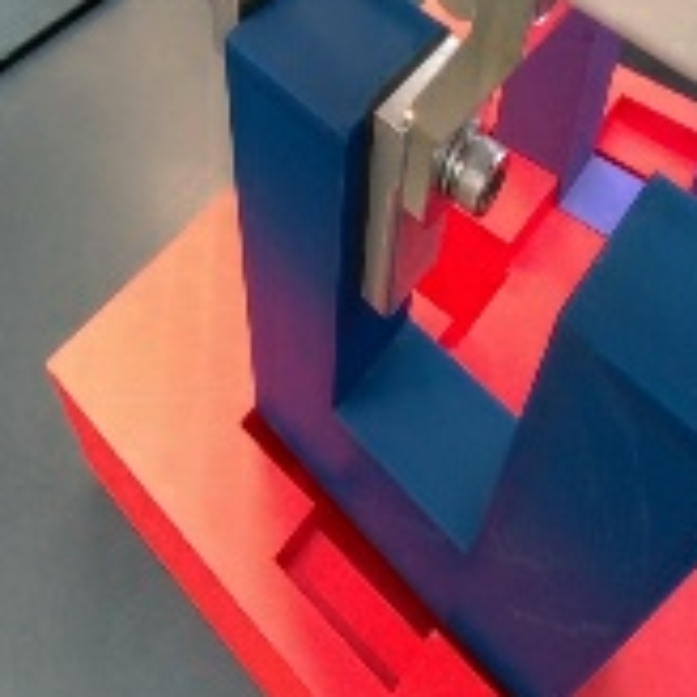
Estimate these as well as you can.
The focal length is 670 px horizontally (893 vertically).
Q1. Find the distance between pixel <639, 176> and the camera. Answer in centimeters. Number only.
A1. 27.5

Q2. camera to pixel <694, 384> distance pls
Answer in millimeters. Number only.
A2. 98

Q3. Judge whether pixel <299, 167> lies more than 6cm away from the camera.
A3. Yes.

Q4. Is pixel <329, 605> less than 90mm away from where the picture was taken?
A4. No.

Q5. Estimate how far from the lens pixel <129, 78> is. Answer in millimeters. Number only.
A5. 381

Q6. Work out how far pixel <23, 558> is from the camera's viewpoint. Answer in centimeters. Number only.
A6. 23.8

